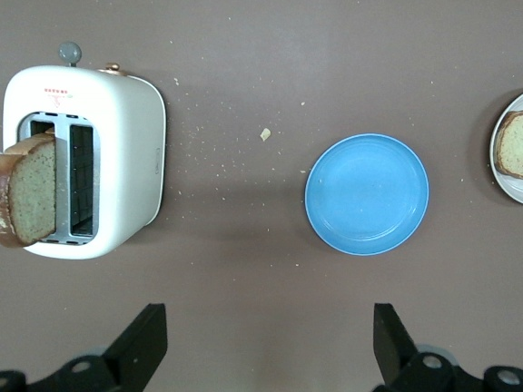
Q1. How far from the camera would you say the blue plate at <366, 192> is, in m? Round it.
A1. 0.57 m, roughly.

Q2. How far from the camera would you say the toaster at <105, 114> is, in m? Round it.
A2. 0.38 m, roughly.

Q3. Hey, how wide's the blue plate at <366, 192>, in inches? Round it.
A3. roughly 8 in

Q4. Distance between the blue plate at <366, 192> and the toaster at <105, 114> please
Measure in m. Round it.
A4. Looks like 0.39 m.

